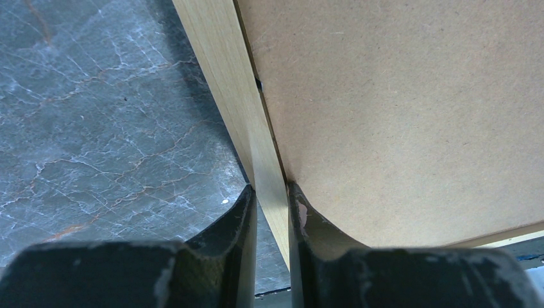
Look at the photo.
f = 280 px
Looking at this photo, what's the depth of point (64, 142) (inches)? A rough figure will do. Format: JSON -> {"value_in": 4}
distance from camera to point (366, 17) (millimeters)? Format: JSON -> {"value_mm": 93}
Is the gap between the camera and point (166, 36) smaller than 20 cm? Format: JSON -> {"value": true}
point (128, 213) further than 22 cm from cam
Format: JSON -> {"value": false}
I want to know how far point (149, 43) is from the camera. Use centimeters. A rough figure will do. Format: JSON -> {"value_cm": 9}
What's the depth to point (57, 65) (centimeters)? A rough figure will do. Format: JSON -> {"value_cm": 9}
